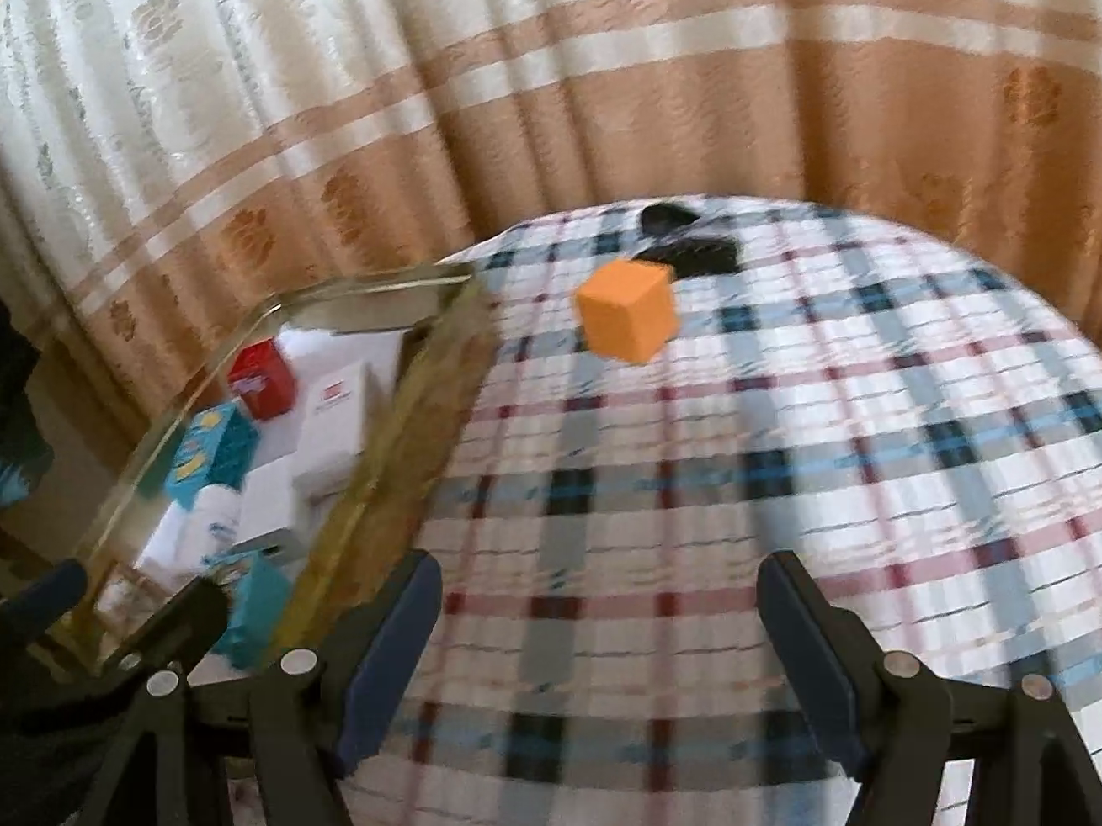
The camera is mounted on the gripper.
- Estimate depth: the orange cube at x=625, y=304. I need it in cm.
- It's 24.1 centimeters away.
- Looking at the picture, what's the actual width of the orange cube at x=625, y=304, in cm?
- My estimate is 4.9 centimeters.
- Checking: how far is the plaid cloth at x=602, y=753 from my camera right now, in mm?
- Estimated at 138 millimeters.
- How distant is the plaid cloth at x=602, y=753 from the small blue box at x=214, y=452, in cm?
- Approximately 24.8 centimeters.
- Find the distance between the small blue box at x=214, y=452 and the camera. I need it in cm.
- 22.9 centimeters.
